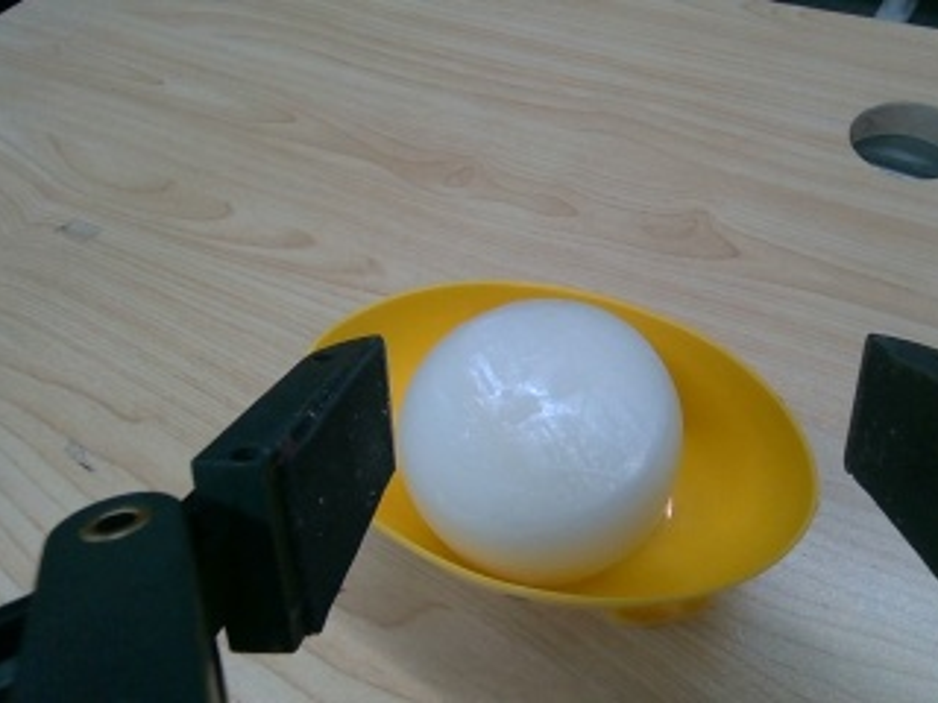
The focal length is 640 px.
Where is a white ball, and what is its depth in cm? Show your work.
Pixel: (540, 414)
Edge pixels: (540, 300), (540, 584)
Size in the image = 584 - 300 = 284 px
Real size ≈ 6.6 cm
Distance = focal length * real size / size in the image = 640 * 6.6 / 284 = 14.9 cm
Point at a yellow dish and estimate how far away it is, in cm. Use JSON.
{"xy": [740, 514], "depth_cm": 14.9}
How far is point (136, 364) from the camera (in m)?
0.24
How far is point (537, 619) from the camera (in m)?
0.18
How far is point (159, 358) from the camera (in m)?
0.24
